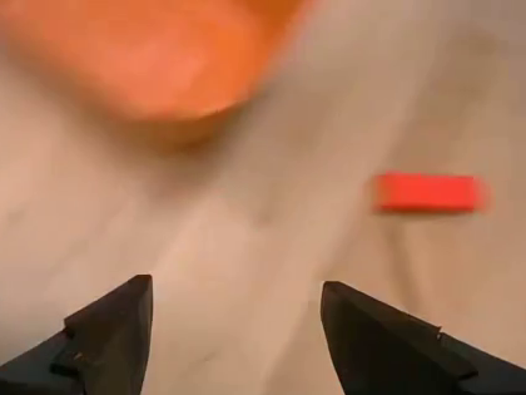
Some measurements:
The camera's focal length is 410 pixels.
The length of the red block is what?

7.6 cm

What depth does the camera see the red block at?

27.4 cm

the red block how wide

2.4 cm

